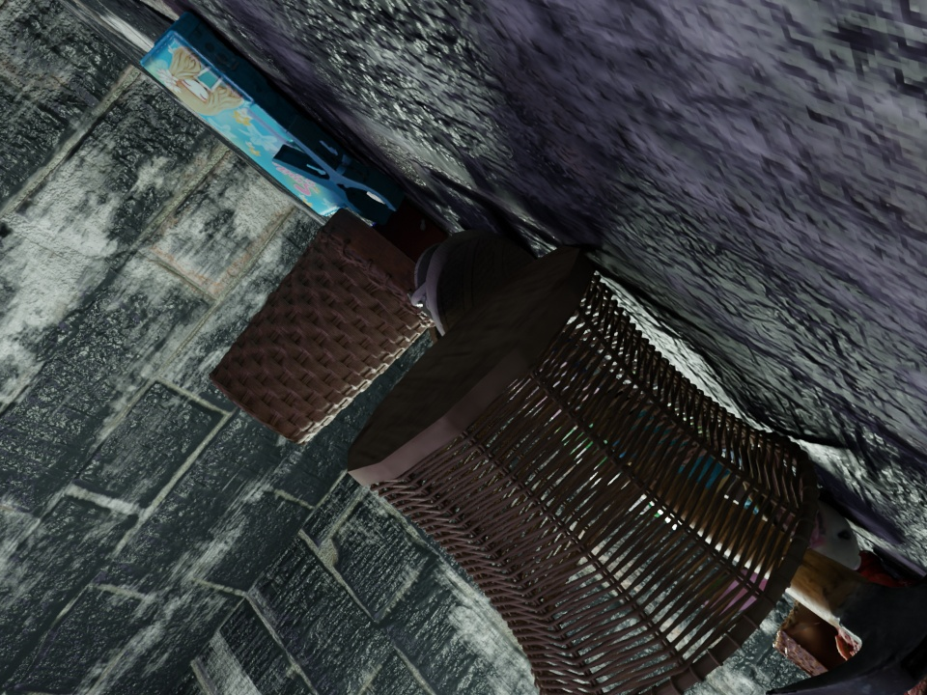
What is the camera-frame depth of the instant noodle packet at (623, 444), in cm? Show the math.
Opposite edges: (602, 391), (670, 477)
Actual size parallel to the image plane ≈ 13.7 cm
Size in the image = √((670 - 602)² + (477 - 391)²) = 110 px
Focal length ≈ 890 px
Depth = focal length · actual size / size in the image = 890 · 13.7 / 110 = 110.8 cm
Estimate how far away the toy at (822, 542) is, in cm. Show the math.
Opposite edges: (729, 608), (834, 502)
Actual size parallel to the image plane ≈ 12.1 cm
Size in the image = √((834 - 729)² + (608 - 502)²) = 149 px
Depth = focal length · actual size / size in the image = 890 · 12.1 / 149 = 72.3 cm
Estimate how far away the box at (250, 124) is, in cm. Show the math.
Opposite edges: (161, 37), (359, 211)
Actual size parallel to the image plane ≈ 26.5 cm
Size in the image = √((359 - 161)² + (211 - 37)²) = 264 px
Depth = focal length · actual size / size in the image = 890 · 26.5 / 264 = 89.3 cm
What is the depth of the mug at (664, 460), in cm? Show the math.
Opposite edges: (624, 417), (729, 505)
Actual size parallel to the image plane ≈ 13.6 cm
Size in the image = √((729 - 624)² + (505 - 417)²) = 137 px
Depth = focal length · actual size / size in the image = 890 · 13.6 / 137 = 88.4 cm
